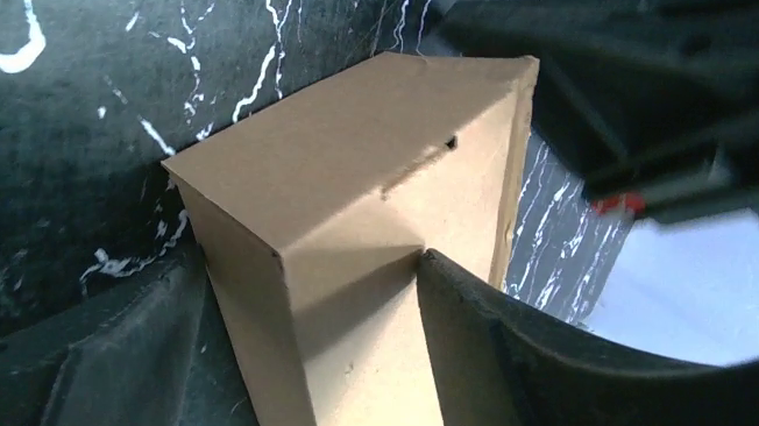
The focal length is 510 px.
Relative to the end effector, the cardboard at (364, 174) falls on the right.
